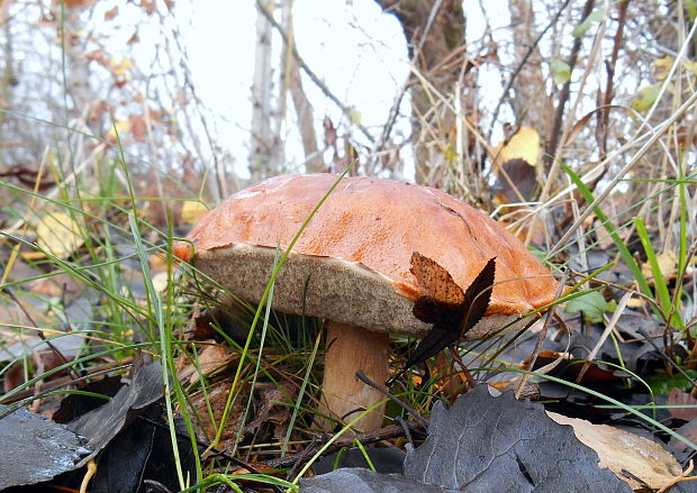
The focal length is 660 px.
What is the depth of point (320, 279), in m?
0.199
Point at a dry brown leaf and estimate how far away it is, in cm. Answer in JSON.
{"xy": [206, 362], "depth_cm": 26.8}
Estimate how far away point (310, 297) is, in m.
0.208
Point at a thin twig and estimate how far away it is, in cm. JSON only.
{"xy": [391, 398], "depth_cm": 20.9}
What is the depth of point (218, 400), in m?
0.246
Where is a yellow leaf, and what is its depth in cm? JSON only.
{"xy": [518, 147], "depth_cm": 42.7}
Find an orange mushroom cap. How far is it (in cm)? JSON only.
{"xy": [360, 248], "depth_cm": 19.3}
